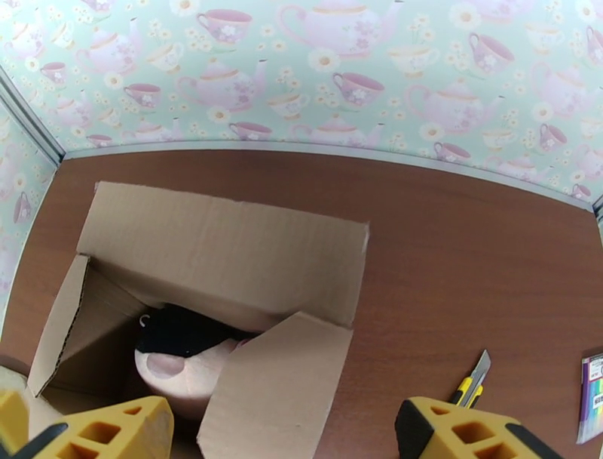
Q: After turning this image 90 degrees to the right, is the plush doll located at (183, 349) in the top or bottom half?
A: top
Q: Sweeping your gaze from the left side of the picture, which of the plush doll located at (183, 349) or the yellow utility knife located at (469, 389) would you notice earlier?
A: the plush doll
